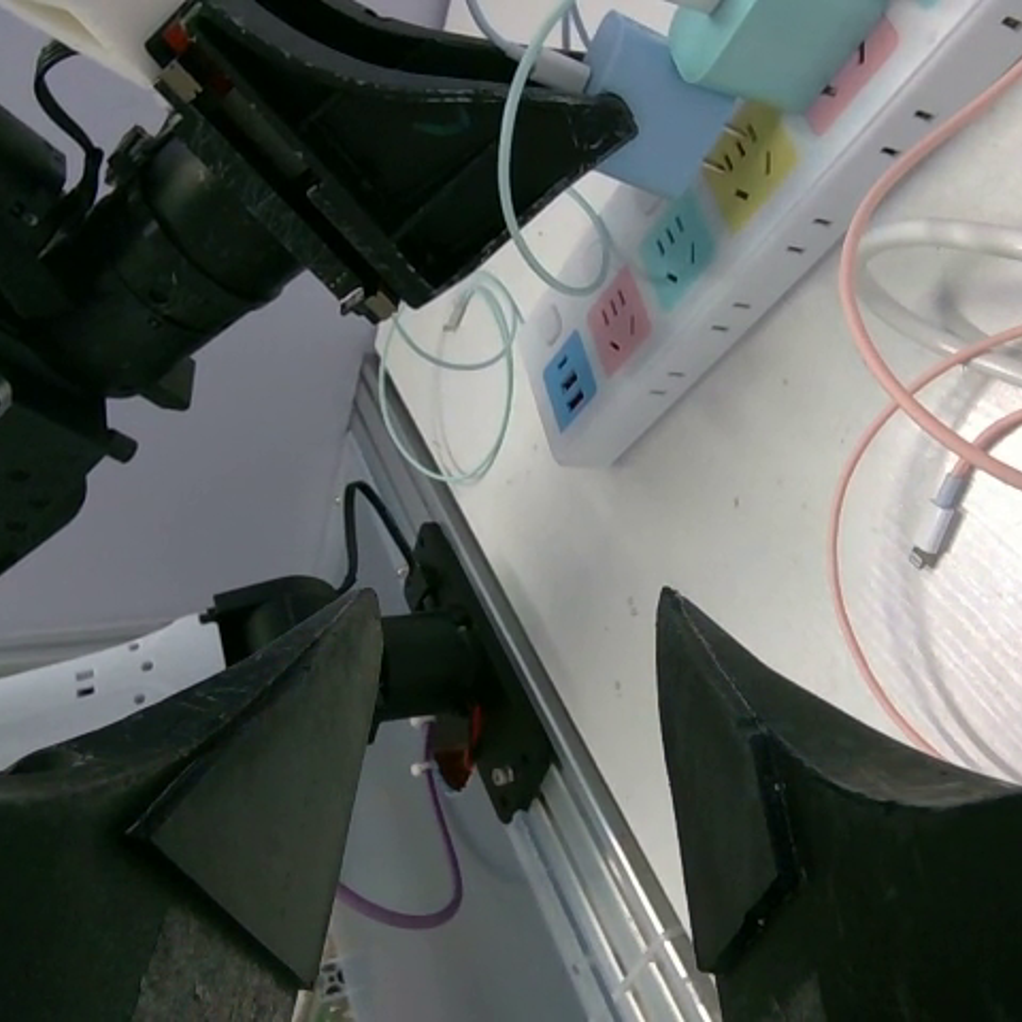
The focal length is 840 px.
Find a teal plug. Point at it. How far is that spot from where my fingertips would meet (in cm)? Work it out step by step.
Where the fingertips would meet: pixel (515, 610), depth ≈ 14.9 cm
Teal plug: pixel (771, 52), depth ≈ 22.8 cm
Forward = object depth − fingertip depth = 22.8 − 14.9 = 7.9 cm
Right of the fingertips ≈ 6.8 cm
Down from the fingertips ≈ -14.4 cm
Total distance = √(forward² + right² + down²) = √(7.9² + 6.8² + (-14.4)²) = 17.8 cm
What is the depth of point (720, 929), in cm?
8.9
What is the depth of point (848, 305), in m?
0.254
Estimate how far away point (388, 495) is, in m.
0.665
